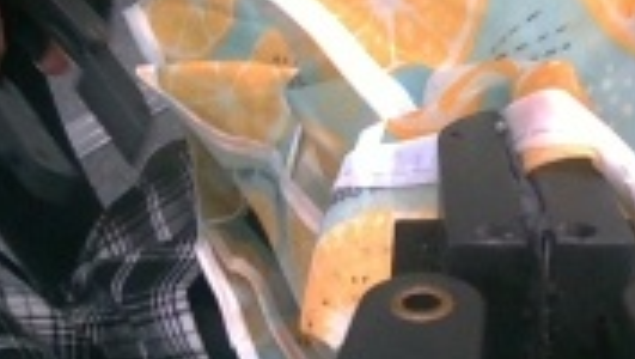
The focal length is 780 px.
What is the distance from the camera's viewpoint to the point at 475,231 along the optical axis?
8.1cm

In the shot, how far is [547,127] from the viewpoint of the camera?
105 mm

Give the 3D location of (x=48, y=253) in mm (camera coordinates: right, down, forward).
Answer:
(-180, 49, 571)

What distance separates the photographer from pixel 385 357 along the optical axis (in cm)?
6.5

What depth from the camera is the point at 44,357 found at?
1.060 feet

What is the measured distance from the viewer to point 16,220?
0.546 metres

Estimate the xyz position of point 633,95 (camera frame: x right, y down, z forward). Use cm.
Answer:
(5.7, -1.5, 13.4)

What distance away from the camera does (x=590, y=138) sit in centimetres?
10.0

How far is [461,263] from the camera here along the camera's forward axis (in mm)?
79

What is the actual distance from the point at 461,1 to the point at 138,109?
0.521 ft

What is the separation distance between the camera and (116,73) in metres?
0.291

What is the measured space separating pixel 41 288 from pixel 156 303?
0.260m

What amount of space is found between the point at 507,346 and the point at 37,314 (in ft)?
1.049

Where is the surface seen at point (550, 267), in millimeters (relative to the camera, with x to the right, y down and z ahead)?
(24, 9, 79)

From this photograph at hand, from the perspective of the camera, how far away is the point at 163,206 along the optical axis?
437 mm
